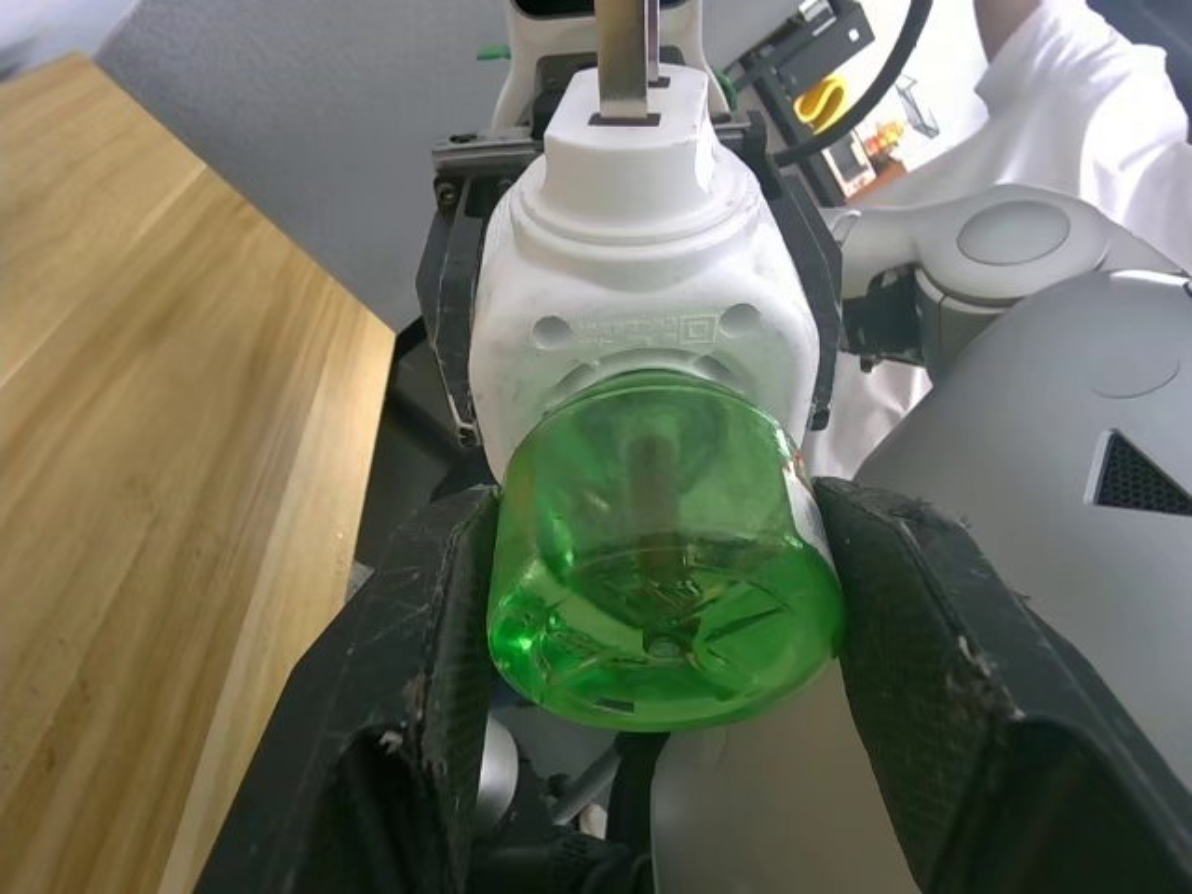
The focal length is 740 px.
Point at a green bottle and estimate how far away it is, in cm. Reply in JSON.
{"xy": [663, 596], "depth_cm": 7.8}
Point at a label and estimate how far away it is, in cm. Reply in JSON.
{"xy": [809, 526], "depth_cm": 8.2}
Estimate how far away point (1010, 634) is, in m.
0.062
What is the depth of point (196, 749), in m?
0.305
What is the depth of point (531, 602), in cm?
7.8
